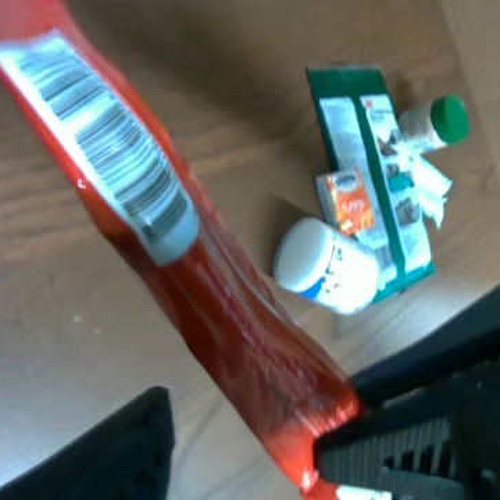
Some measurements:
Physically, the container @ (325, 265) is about 4.3 inches in length.
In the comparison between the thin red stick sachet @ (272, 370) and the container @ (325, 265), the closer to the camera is the thin red stick sachet.
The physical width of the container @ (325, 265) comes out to 2.7 inches.
